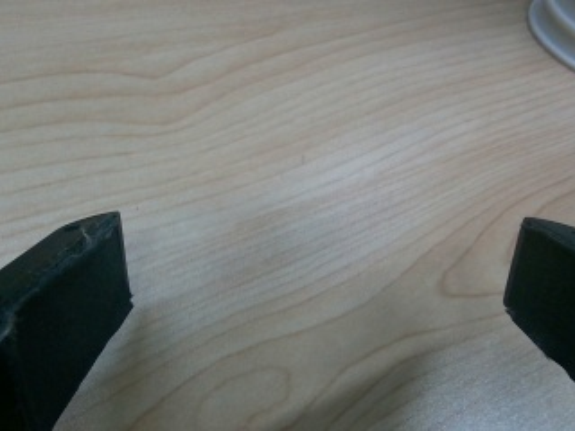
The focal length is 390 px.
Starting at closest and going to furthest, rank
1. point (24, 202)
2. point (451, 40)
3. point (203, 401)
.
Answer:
point (203, 401)
point (24, 202)
point (451, 40)

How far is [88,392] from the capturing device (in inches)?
3.59

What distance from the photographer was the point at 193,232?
0.384 feet

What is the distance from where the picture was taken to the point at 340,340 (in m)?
0.106

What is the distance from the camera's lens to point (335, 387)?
10.0 cm

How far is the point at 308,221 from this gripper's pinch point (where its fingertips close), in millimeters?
12

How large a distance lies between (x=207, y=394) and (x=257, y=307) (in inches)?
0.99

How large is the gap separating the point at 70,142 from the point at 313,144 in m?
0.083

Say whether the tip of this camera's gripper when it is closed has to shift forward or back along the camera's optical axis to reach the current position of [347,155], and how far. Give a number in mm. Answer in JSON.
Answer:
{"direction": "forward", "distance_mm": 28}

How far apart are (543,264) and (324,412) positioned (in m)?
0.060

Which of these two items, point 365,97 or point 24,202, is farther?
point 365,97

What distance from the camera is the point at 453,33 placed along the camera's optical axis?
0.641 ft

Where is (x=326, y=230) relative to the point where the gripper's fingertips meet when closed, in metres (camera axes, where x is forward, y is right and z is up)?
(0.010, 0.005, 0.003)

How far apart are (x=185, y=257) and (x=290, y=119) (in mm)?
67

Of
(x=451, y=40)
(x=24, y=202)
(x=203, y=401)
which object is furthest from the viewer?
(x=451, y=40)

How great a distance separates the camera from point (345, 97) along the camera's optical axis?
158 mm

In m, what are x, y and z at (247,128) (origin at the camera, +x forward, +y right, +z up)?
(0.142, -0.015, 0.032)

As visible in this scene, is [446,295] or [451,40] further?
[451,40]

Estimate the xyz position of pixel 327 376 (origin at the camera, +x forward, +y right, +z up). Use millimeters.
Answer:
(101, 10, -42)

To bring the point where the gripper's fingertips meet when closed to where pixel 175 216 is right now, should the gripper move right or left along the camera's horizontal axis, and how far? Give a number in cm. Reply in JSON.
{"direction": "left", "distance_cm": 4.2}

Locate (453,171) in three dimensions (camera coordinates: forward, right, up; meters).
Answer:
(0.145, 0.061, 0.016)

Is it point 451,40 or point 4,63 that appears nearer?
point 4,63

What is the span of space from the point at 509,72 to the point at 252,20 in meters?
0.122

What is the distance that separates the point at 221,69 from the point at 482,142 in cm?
10.8

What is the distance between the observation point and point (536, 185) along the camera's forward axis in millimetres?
148

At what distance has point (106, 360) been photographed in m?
0.095

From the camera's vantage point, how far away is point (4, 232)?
0.358ft
